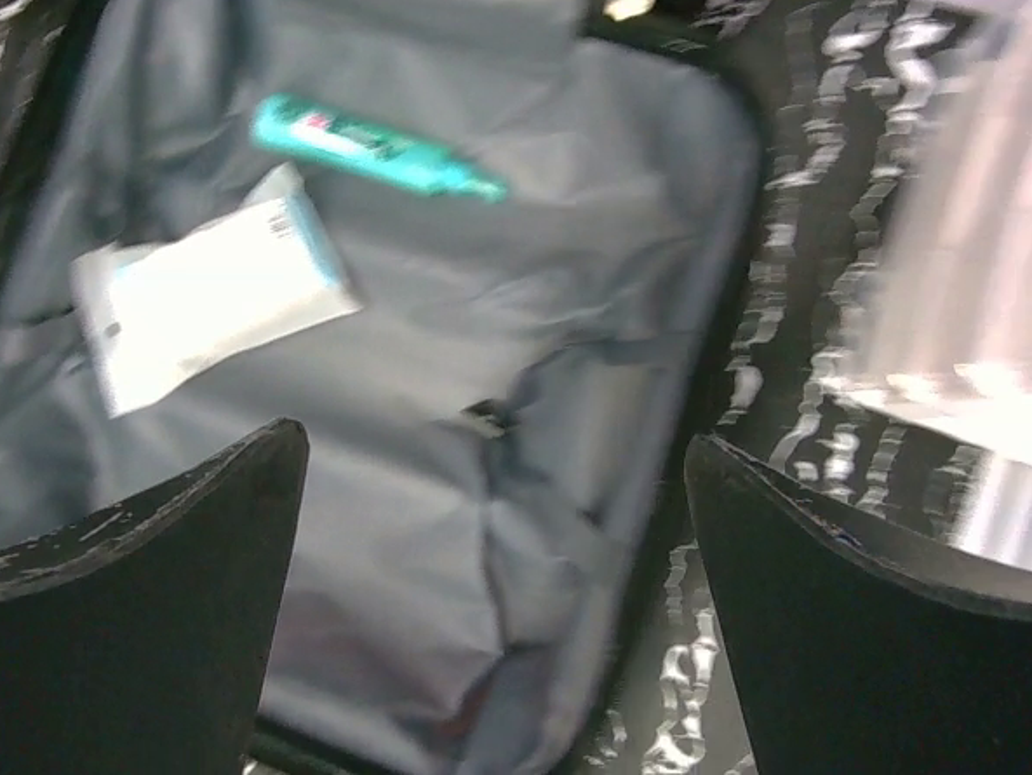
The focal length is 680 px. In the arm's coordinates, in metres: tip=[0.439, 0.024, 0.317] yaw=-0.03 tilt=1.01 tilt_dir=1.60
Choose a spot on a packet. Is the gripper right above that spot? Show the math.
Packet: pixel (197, 300)
Where the gripper would land: (542, 458)
Offset right in the picture ≈ -0.215 m
Offset up in the picture ≈ 0.100 m
Picture right, in the arm's axes = (cos(yaw), sin(yaw)) = (cos(-0.03), sin(-0.03)) = (1.000, -0.030)
Picture up, in the arm's axes = (-sin(yaw), cos(yaw)) = (0.030, 1.000)
Move = offset right × picture right + offset up × picture up = -0.215 × (1.000, -0.030) + 0.100 × (0.030, 1.000) = (-0.212, 0.106) m
Target = tip + move = (0.439, 0.024) + (-0.212, 0.106) = (0.227, 0.130) m
Length of the move = √((-0.212)² + 0.106²) = 0.237 m
Lined up (within 0.02 m)? 0.237 ≥ 0.02, so no
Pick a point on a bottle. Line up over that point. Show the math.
Bottle: pixel (293, 126)
Where the gripper would land: (542, 458)
Offset right in the picture ≈ -0.164 m
Offset up in the picture ≈ 0.221 m
Picture right, in the arm's axes = (cos(yaw), sin(yaw)) = (cos(-0.03), sin(-0.03)) = (1.000, -0.030)
Picture up, in the arm's axes = (-sin(yaw), cos(yaw)) = (0.030, 1.000)
Move = offset right × picture right + offset up × picture up = -0.164 × (1.000, -0.030) + 0.221 × (0.030, 1.000) = (-0.157, 0.226) m
Target = tip + move = (0.439, 0.024) + (-0.157, 0.226) = (0.282, 0.250) m
Length of the move = √((-0.157)² + 0.226²) = 0.275 m
Lined up before moving (within 0.02 m)? 0.275 ≥ 0.02, so no
